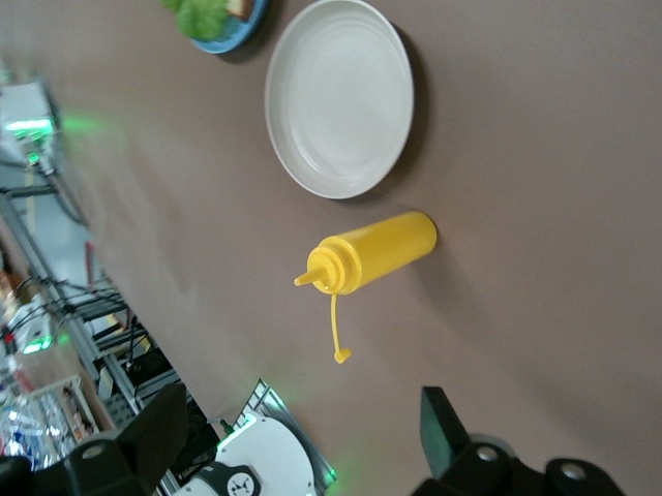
Operator: Give the sideways, vertical and forward/back distances from the fingertips to the yellow squeeze bottle at column 348, row 260. (in centimetres) Number only. Count right and up and forward as positive.
Robot: [2.3, 3.5, 14.1]
